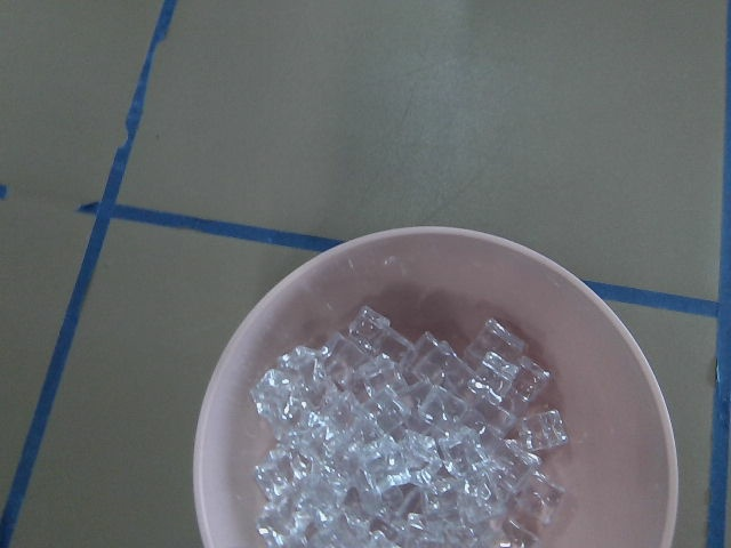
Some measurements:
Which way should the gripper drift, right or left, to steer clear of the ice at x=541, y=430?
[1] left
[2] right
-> 1
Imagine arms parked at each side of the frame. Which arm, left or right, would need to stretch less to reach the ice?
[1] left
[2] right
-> 2
